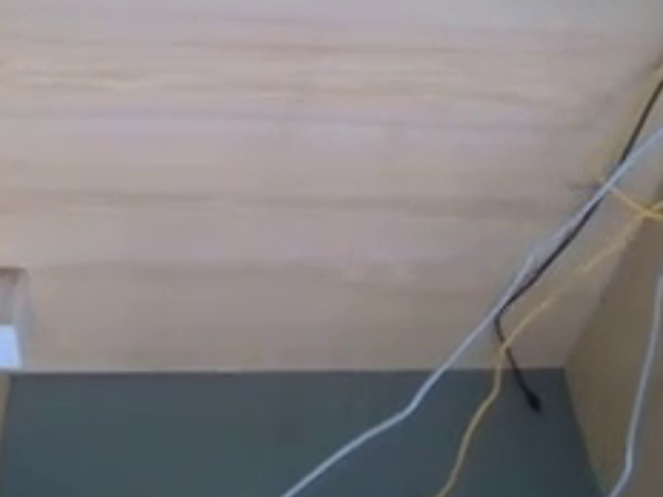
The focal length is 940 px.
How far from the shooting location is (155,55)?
2.892ft

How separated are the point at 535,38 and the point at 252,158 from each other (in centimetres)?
30.1

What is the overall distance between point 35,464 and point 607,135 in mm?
748

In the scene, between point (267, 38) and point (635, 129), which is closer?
point (267, 38)

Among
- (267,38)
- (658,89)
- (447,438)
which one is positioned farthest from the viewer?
(447,438)

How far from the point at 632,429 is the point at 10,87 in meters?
0.79

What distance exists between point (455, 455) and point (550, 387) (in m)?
0.17

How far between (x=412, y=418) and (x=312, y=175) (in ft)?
1.27

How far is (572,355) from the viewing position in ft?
4.22

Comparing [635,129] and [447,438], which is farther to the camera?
[447,438]

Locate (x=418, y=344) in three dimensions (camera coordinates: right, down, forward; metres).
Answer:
(0.111, 0.125, 1.254)

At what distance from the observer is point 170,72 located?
2.944 feet

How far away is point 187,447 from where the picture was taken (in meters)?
1.17

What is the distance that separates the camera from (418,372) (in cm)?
128.2

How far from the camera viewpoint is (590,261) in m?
1.16

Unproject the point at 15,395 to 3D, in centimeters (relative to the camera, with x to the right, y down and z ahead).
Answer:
(-39.3, 18.5, 117.6)

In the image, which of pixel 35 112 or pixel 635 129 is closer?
pixel 35 112

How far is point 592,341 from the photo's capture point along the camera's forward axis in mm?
1236

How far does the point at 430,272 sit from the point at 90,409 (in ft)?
1.48

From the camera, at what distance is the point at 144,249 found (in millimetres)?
1067

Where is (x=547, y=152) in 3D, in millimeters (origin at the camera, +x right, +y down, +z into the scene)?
(226, -100, 1030)

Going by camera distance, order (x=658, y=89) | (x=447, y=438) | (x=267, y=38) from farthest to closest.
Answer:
1. (x=447, y=438)
2. (x=658, y=89)
3. (x=267, y=38)

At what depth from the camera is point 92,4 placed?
2.729 feet
